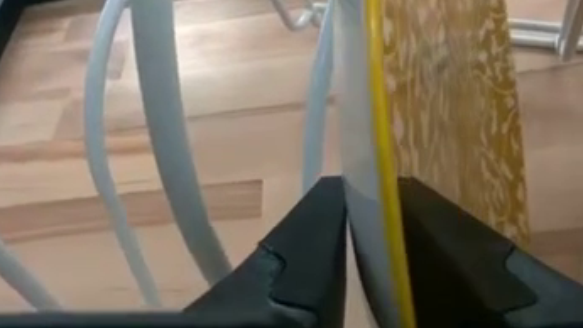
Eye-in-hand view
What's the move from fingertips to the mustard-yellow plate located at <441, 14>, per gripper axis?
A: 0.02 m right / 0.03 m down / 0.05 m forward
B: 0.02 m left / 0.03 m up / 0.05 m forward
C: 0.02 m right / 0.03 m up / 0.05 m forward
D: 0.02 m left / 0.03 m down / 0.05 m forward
C: 0.02 m right / 0.03 m up / 0.05 m forward
